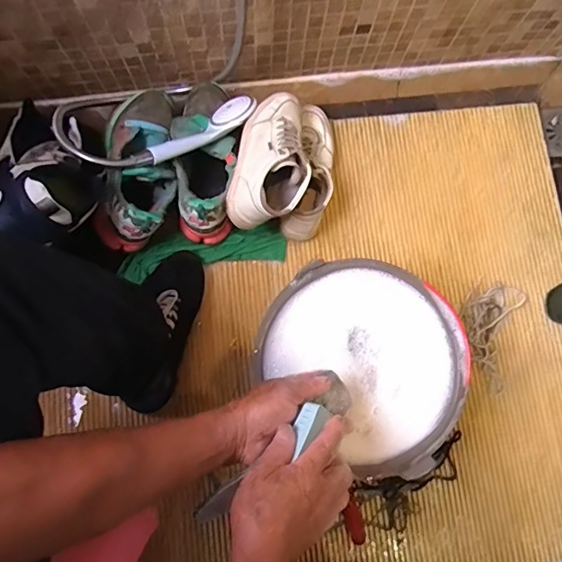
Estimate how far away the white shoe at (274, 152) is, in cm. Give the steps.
Opposite edges: (286, 92), (251, 229)
Real size parallel to the image plane ≈ 21.6 cm
Size in the image = √((286 − 251)² + (229 − 92)²) = 141 px
Focal length ≈ 460 px
Depth = focal length × real size / size in the image = 460 × 21.6 / 141 = 70.5 cm
